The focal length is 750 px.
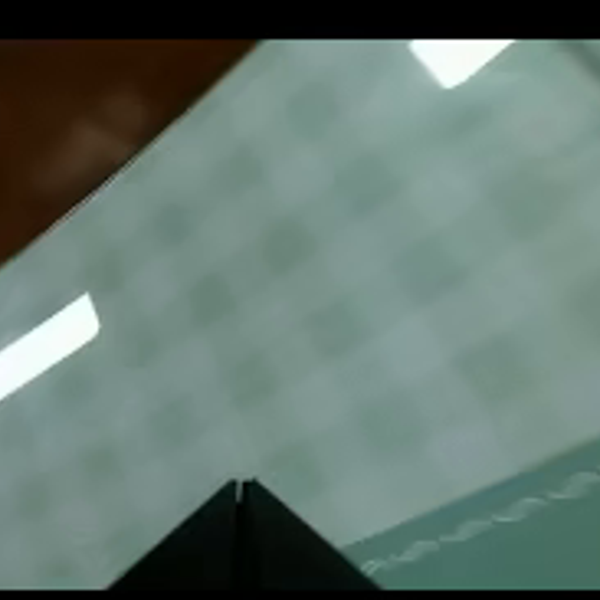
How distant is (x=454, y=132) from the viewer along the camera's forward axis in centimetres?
53.6

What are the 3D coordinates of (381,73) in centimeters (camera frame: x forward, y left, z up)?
(57.4, -5.9, 16.6)

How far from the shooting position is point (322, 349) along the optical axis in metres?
0.533

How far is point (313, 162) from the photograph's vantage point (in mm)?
579

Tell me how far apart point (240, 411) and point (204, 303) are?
94 millimetres

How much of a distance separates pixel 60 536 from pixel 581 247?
44.6 centimetres

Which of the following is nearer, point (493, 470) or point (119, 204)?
point (493, 470)

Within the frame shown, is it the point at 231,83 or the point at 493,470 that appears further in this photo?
the point at 231,83

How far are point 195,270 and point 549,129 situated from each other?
0.272 meters

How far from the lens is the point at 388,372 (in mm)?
507

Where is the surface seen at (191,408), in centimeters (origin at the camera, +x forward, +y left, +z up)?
(57.0, 8.3, -8.3)

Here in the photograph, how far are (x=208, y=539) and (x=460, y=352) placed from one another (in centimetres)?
36.2

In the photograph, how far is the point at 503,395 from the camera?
0.472m

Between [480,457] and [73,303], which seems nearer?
[480,457]

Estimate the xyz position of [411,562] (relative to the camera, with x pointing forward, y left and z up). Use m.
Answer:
(0.469, -0.070, -0.165)

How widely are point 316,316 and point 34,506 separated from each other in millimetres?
298

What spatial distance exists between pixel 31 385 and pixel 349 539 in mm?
326

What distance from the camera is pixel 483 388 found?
1.568 feet

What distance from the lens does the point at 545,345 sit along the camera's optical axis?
18.49 inches

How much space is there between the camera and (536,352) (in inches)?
18.53

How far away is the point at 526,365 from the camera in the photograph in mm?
471
